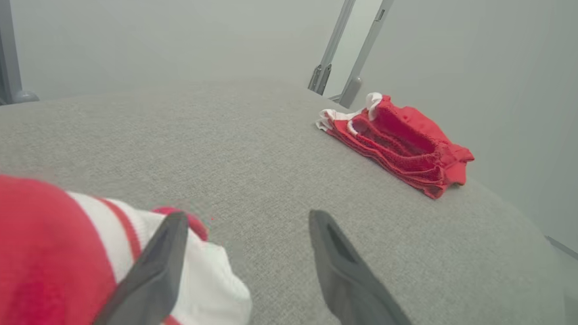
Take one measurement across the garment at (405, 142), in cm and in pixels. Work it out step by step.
True size ≈ 14.7 cm
Opposite edges: (356, 112), (465, 179)
Size in the image = √((465 - 356)² + (179 - 112)²) = 128 px
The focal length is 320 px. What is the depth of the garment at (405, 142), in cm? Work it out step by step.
Distance = focal length · true size / size in the image = 320 · 14.7 / 128 = 36.8 cm
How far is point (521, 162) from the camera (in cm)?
78.9
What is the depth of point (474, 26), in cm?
80.4
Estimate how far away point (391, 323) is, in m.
0.065
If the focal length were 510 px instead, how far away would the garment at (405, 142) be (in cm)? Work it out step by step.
Distance = focal length · true size / size in the image = 510 · 14.7 / 128 = 58.6 cm
